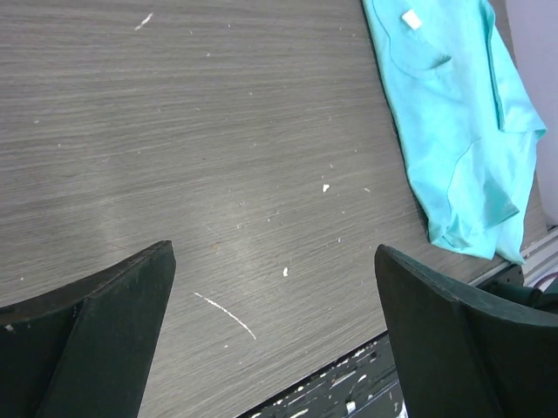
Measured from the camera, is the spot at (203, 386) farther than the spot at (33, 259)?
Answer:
Yes
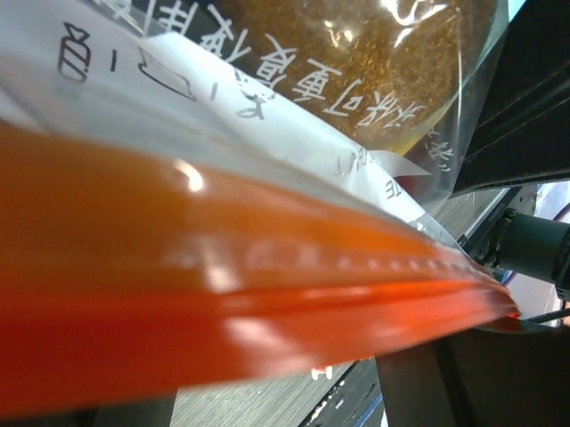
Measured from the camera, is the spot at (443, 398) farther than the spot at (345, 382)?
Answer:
No
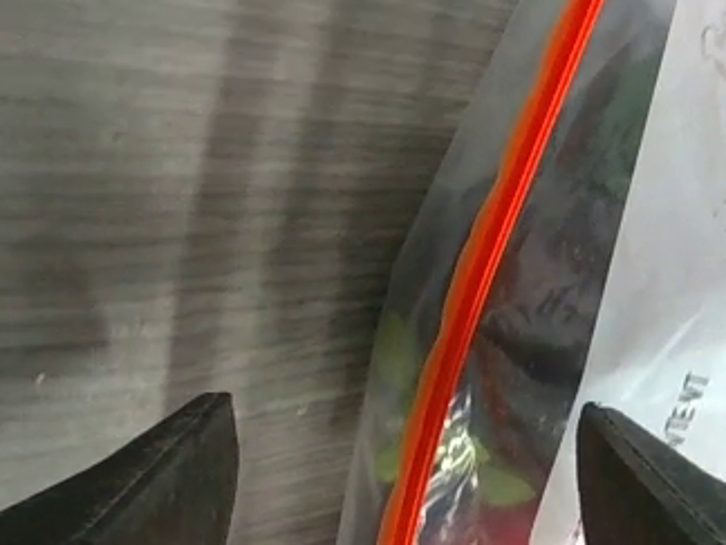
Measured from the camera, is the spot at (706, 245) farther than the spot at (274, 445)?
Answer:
No
